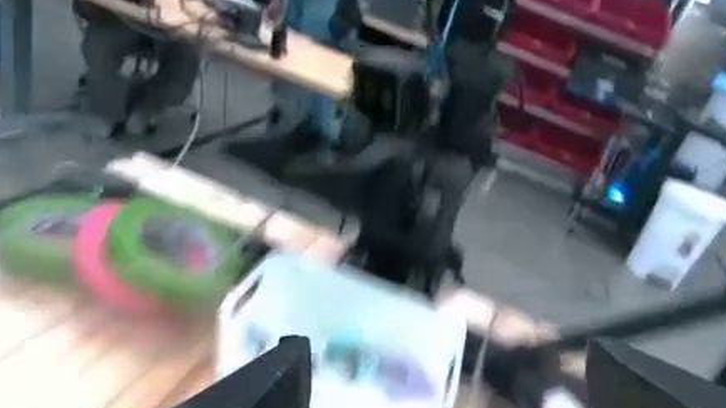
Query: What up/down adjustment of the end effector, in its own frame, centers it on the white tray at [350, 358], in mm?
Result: Move 203 millimetres down.
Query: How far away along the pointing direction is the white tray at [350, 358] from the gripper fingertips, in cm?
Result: 36.9 centimetres forward.
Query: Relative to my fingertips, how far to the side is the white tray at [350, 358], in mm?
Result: Something like 64 millimetres left.
